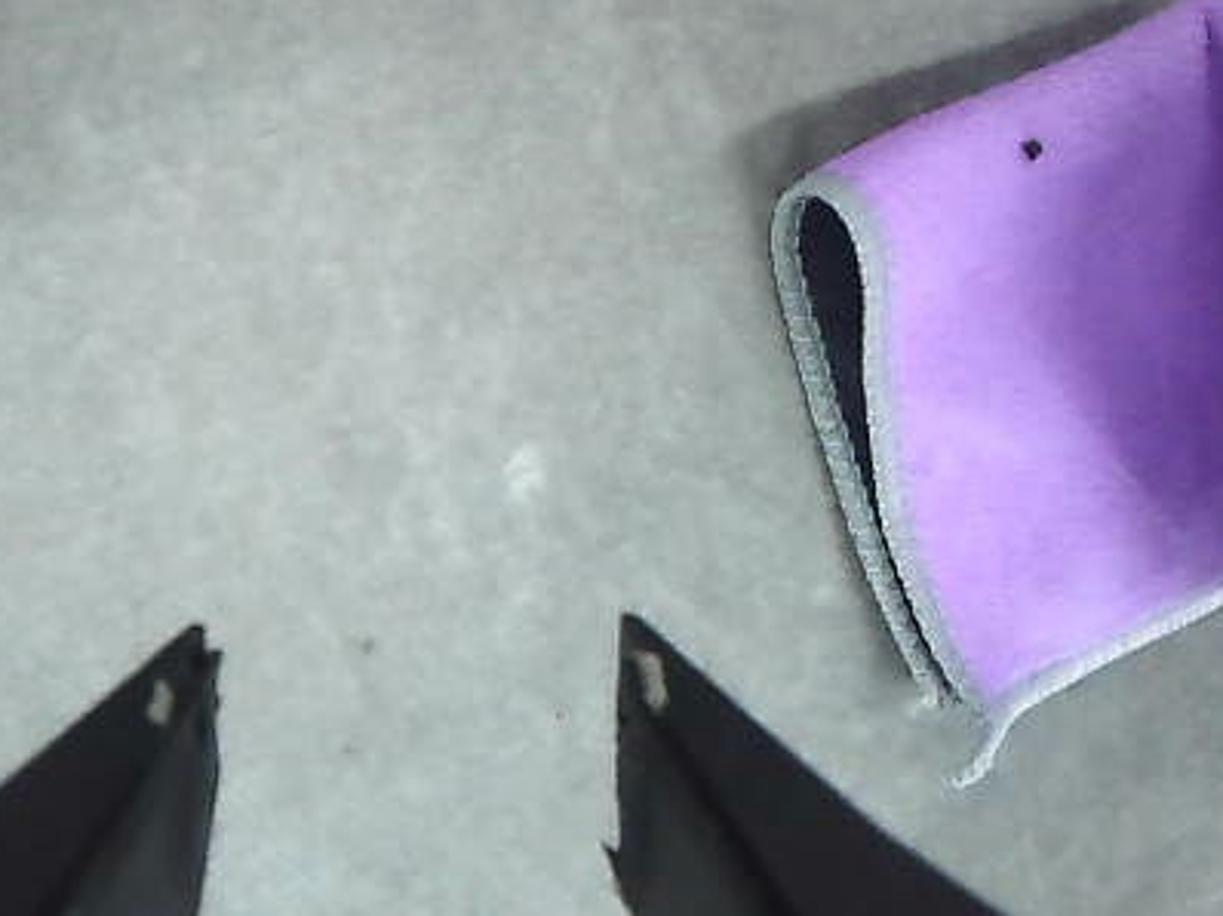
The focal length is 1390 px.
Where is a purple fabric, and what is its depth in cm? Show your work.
Position in the image: (1107, 244)
Opposite edges: (1067, 59), (1067, 680)
Size in the image = 680 - 59 = 621 px
Real size: about 12.7 cm
Depth = focal length * real size / size in the image = 1390 * 12.7 / 621 = 28.4 cm
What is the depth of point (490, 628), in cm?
26.9
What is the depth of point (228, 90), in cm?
24.8
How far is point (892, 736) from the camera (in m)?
0.293
